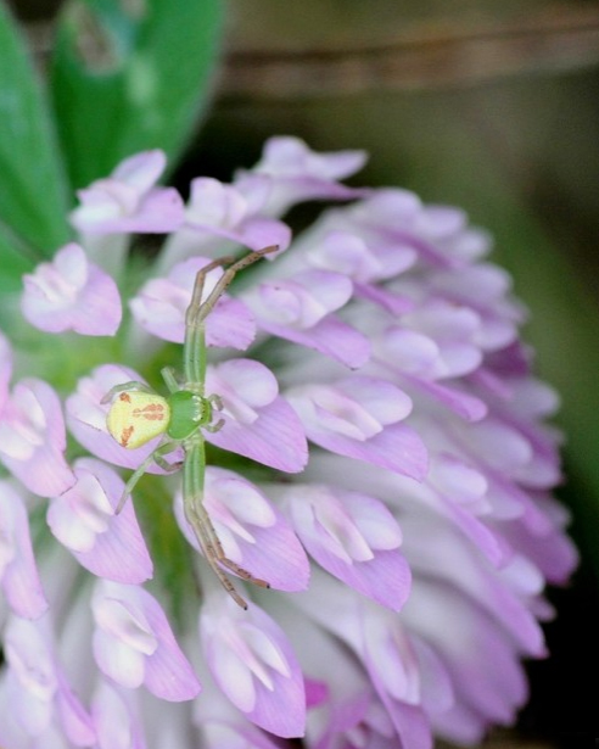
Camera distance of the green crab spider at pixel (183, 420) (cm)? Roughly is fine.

The camera sees the green crab spider at pixel (183, 420) at a depth of 8 centimeters.

